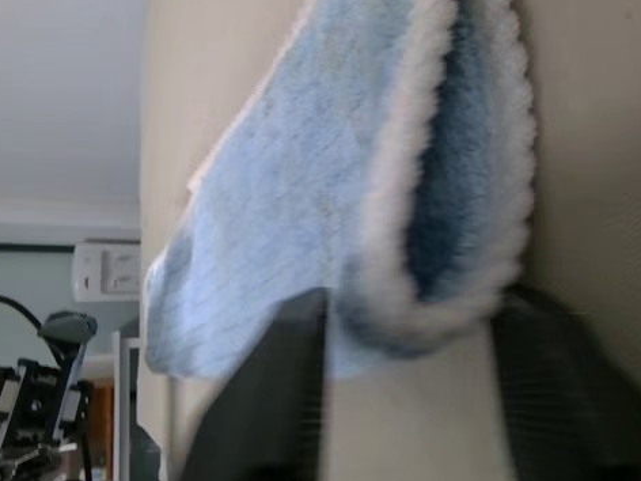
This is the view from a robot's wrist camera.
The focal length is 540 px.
Work out how far pixel [469, 121] is from the camera's viewpoint.
1: 8.6 cm
2: 16.7 cm
1
Please tell me the depth of pixel [440, 315] as seen from the camera.
1: 7.9 cm
2: 4.3 cm
3: 2.3 cm
4: 14.6 cm
1
Estimate the distance from the camera to pixel [285, 137].
1: 15.6 cm
2: 113.3 cm
3: 58.5 cm
4: 30.2 cm
1
I need to know: is pixel [504, 396] over 5 cm from the camera?
1: No
2: Yes
2
At what distance from the camera does pixel [33, 432] appear?
1: 11.5 cm
2: 6.6 cm
3: 20.1 cm
4: 35.0 cm
4
Where along the depth axis is pixel [606, 347], counting from the camera?
1: 13.7 cm
2: 7.8 cm
2
what's the real distance pixel [606, 347] to pixel [481, 163]
1: 7.4 cm
2: 0.7 cm
3: 1.5 cm
4: 3.4 cm
4
dist pixel [285, 137] to pixel [440, 315]?
1: 3.2 cm
2: 5.4 cm
3: 9.2 cm
3
